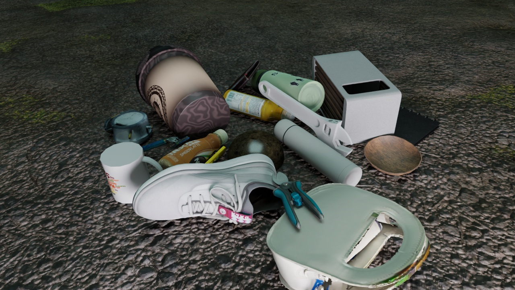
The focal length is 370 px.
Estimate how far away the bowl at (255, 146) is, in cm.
77.5
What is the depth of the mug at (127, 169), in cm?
69.3
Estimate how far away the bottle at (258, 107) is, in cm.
91.1
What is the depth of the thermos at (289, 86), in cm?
92.8
